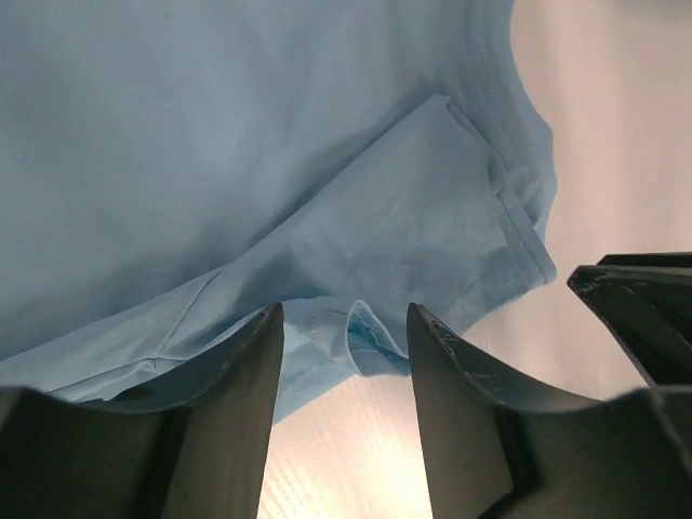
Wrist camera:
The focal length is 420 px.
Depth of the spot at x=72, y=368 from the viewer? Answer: 17.3 cm
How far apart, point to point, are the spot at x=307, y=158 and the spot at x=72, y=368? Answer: 13.5 cm
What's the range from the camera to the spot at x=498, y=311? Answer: 28.0 cm
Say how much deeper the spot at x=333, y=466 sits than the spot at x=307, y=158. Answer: 4.6 cm
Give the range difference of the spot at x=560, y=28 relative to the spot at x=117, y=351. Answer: 7.6 cm
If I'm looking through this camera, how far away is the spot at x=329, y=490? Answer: 24.7 cm
